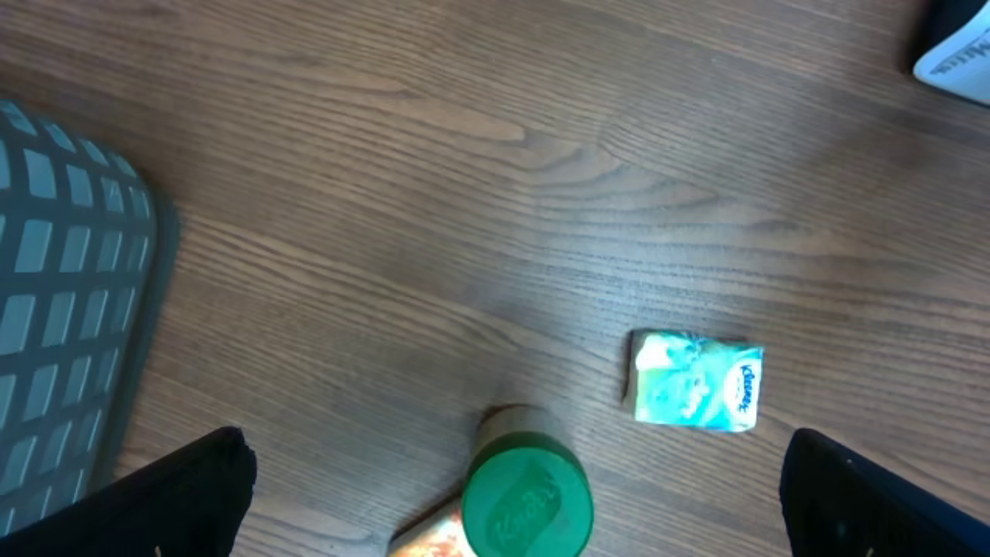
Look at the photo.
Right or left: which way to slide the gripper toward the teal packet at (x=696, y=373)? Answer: right
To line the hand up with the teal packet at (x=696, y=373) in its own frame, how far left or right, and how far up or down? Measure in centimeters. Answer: right 11.8, down 10.7
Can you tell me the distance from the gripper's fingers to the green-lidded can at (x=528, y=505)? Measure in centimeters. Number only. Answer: 16.2
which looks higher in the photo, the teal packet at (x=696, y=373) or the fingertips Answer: the teal packet at (x=696, y=373)
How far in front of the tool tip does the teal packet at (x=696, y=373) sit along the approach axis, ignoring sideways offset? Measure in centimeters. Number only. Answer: 17.0
